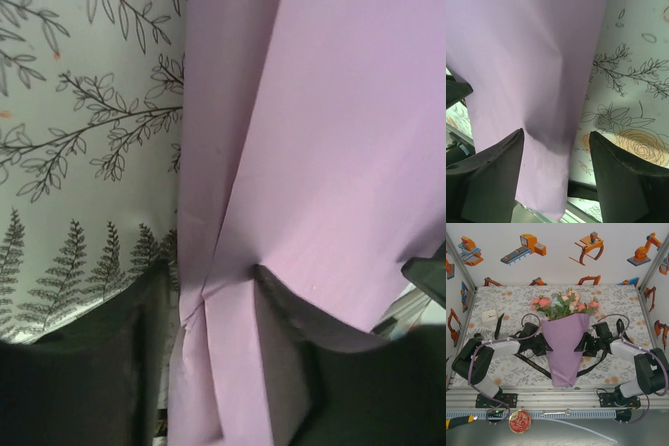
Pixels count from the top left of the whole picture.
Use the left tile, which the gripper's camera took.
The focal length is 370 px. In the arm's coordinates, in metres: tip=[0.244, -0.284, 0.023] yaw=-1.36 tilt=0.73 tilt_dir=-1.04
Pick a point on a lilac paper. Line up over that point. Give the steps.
Lilac paper: pixel (360, 139)
Spot straight below the gripper: (210, 269)
Offset right in the image ~ 0.066 m
Offset up in the image ~ 0.043 m
Image right, in the arm's axes = (cos(yaw), sin(yaw)) = (cos(-1.36), sin(-1.36)) = (0.209, -0.978)
Image up, in the arm's axes = (-sin(yaw), cos(yaw)) = (0.978, 0.209)
Move = offset right * image right + offset up * image up = 0.066 * (0.209, -0.978) + 0.043 * (0.978, 0.209) = (0.056, -0.056) m
New position = tip + move = (0.244, -0.284) + (0.056, -0.056) = (0.300, -0.340) m
Distance to move = sqrt(0.056**2 + (-0.056)**2) = 0.079 m
Lined up already (within 0.02 m)? 0.079 >= 0.02, so no
